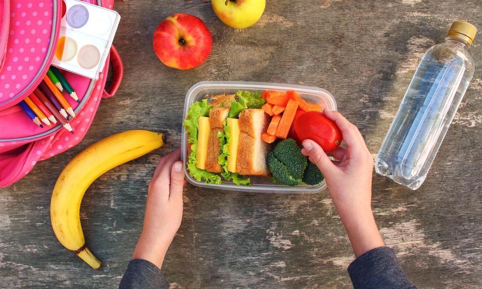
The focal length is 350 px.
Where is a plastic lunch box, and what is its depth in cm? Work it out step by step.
Pixel: (257, 87)
Endpoints: (185, 99), (325, 184)
Size in pixels = √((325 - 185)² + (184 - 99)²) = 164 px
Real size ≈ 19.8 cm
Distance = focal length · real size / size in pixels = 350 · 19.8 / 164 = 42.3 cm
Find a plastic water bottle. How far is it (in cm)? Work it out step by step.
Pixel: (428, 108)
Endpoints: (394, 180), (467, 24)
Size in pixels = √((467 - 394)² + (180 - 24)²) = 172 px
Real size ≈ 21.7 cm
Distance = focal length · real size / size in pixels = 350 · 21.7 / 172 = 44.2 cm
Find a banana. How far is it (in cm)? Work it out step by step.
Pixel: (86, 177)
Endpoints: (55, 235), (134, 130)
Size in pixels = √((134 - 55)² + (235 - 130)²) = 131 px
Real size ≈ 16.0 cm
Distance = focal length · real size / size in pixels = 350 · 16.0 / 131 = 42.7 cm
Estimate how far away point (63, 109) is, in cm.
37.4
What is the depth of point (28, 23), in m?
0.36
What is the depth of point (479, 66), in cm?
45.2
